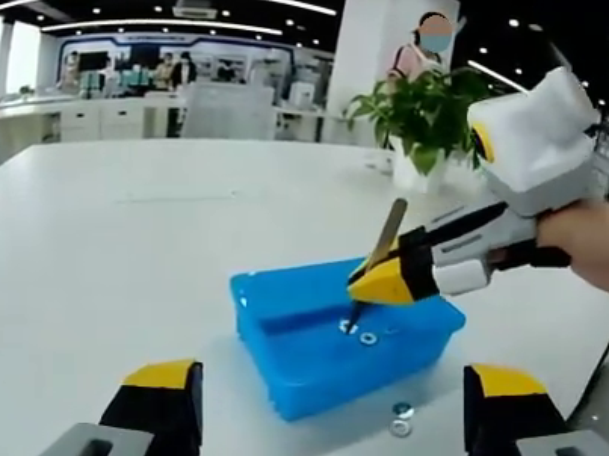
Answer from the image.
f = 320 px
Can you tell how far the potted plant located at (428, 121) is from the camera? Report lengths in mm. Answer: 634 mm
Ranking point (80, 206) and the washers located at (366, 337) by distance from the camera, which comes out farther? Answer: point (80, 206)
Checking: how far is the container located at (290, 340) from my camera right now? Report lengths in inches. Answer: 10.7 in
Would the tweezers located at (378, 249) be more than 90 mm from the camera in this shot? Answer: yep
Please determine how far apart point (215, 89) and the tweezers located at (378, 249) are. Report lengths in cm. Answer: 162.1 cm
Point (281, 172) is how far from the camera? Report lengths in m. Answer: 0.774 m
